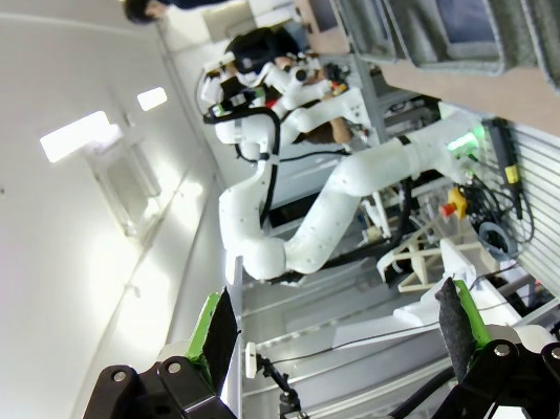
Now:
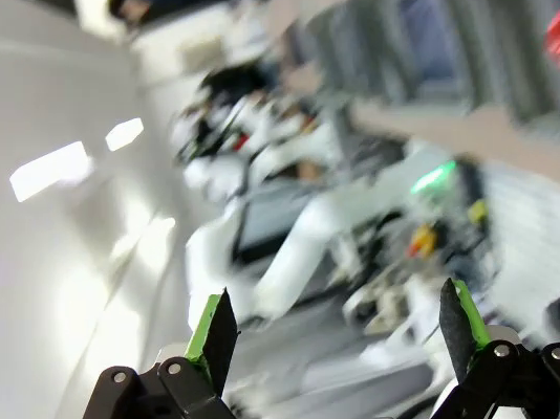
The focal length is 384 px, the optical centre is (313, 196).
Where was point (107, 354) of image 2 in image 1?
[138, 315]
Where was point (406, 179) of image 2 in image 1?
[437, 141]
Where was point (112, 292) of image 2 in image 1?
[142, 254]
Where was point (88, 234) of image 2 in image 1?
[119, 200]
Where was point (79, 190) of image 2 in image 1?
[108, 152]
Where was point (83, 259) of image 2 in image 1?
[114, 225]
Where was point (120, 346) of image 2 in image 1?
[150, 307]
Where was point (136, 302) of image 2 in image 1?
[167, 264]
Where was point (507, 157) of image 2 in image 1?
[540, 121]
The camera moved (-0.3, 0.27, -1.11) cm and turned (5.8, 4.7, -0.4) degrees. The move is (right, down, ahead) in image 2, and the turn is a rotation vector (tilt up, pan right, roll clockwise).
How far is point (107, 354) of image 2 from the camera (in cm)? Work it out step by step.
In image 1: (138, 315)
Lens distortion: too large to triangulate
Estimated depth ≈ 221.9 cm
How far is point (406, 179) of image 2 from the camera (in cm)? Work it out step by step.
In image 1: (437, 141)
Lens distortion: small
Without the rotation = (437, 141) rotated by (-5.8, -4.7, 0.4) degrees = (402, 182)
Shift in x = 402 − 406 = -4 px, too small to triangulate
Estimated depth ≈ 102.6 cm
